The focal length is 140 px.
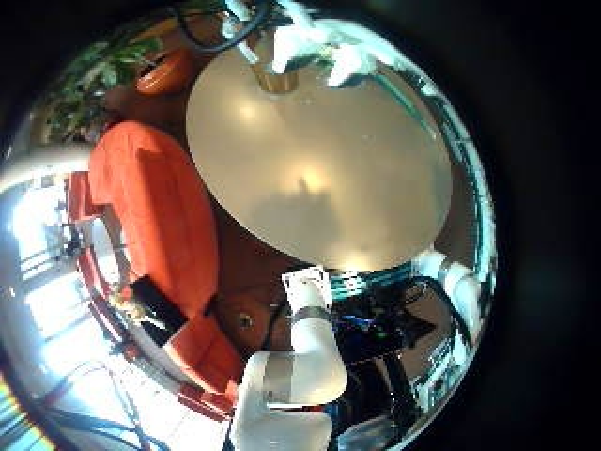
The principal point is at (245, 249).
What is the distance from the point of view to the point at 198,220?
36.31 inches

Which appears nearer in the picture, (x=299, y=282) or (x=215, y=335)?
(x=299, y=282)

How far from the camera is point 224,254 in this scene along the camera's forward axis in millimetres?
1248

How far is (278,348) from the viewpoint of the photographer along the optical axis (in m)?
1.407

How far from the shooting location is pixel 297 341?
227mm

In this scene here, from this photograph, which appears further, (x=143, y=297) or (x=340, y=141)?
(x=143, y=297)

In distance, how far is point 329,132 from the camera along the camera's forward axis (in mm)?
223

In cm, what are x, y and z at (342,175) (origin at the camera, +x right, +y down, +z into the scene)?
(21.5, -16.3, 24.5)

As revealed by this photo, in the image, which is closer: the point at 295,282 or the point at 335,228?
the point at 335,228

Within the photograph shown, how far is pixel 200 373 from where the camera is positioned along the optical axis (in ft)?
3.341

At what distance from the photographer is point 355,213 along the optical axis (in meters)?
0.256

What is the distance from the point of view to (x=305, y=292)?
1.150 ft

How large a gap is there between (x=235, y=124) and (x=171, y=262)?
2.197ft

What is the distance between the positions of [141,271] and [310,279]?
126.6 centimetres

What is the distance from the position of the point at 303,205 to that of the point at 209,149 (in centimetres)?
28.1

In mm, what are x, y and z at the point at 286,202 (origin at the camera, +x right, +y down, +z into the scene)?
(95, -109, 302)

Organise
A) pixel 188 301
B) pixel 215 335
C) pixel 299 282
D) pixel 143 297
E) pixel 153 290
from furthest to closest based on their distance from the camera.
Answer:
pixel 215 335 → pixel 188 301 → pixel 153 290 → pixel 143 297 → pixel 299 282

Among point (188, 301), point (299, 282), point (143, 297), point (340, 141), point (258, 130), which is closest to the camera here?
point (340, 141)

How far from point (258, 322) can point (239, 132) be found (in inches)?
59.11

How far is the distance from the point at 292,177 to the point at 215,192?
0.194 metres

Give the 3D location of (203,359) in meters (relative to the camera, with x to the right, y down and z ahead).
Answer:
(-0.401, 1.081, 1.125)

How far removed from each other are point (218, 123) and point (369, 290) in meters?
0.662

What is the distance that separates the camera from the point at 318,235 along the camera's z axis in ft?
0.983
